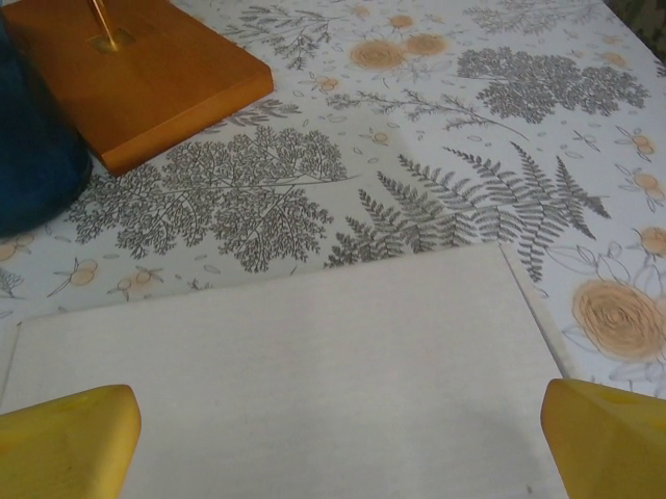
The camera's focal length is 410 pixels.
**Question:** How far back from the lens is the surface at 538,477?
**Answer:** The z-distance from the camera to the surface at 538,477 is 12.3 cm.

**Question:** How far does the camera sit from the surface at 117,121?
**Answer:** The photo places the surface at 117,121 at a depth of 23.7 cm.

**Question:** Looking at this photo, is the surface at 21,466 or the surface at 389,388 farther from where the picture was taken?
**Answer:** Of the surface at 21,466 and the surface at 389,388, the one sitting further away is the surface at 389,388.

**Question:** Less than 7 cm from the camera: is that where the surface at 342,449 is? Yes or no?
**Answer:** no

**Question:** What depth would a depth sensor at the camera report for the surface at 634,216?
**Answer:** In this image, the depth of the surface at 634,216 is roughly 22.1 cm.

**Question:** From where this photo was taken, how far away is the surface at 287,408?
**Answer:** The photo places the surface at 287,408 at a depth of 13.3 cm.

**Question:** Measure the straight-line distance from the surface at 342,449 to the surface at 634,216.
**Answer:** As the crow flies, the surface at 342,449 to the surface at 634,216 is 20.4 cm.

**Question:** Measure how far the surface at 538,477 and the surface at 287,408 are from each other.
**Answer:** The actual distance between the surface at 538,477 and the surface at 287,408 is close to 8.0 cm.

